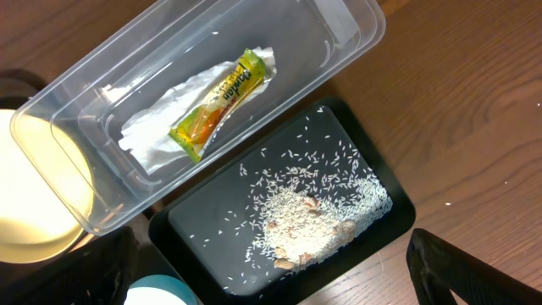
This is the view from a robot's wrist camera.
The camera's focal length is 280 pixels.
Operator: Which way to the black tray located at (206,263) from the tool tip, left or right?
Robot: left
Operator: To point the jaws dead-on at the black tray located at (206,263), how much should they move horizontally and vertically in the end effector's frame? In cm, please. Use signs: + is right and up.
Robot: -8.3, -21.3
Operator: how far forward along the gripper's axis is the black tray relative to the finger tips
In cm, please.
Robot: 19.4
